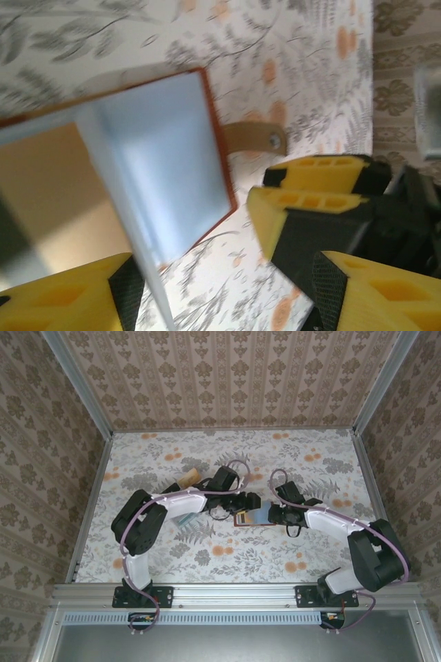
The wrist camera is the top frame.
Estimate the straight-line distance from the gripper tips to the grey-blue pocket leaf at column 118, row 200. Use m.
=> 0.066 m.
